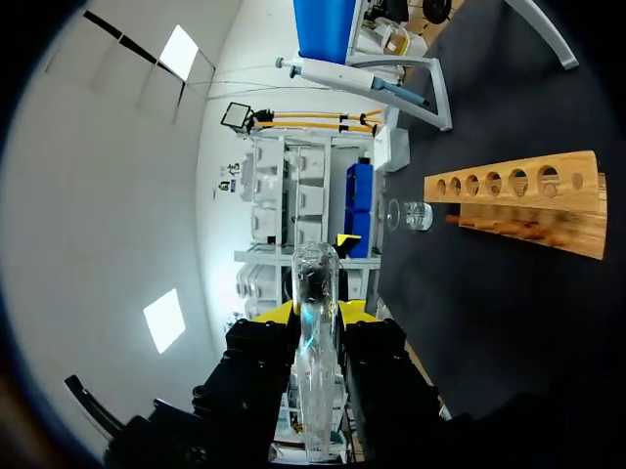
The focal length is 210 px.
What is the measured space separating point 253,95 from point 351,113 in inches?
50.47

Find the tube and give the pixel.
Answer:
[316, 371]

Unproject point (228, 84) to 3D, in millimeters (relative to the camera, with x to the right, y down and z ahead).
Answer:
(-1233, -1997, 2157)

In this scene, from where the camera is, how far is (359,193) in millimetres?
1729

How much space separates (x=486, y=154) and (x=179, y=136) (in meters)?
2.65

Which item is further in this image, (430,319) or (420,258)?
(420,258)

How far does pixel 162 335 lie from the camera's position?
155.6cm

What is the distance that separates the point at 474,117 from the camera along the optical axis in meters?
0.21

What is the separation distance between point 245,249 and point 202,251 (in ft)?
2.19

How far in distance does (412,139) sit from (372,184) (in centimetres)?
129.7

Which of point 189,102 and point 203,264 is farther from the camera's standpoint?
point 203,264

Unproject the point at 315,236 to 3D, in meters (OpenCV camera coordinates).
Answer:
(-0.015, 0.078, 1.836)

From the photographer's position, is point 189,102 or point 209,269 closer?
point 189,102

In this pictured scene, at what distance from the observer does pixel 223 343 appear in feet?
8.86

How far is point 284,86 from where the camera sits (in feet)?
7.08

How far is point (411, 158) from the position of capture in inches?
18.59

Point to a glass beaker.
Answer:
[410,214]

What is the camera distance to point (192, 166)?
7.314 feet

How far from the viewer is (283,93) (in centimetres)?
217.0
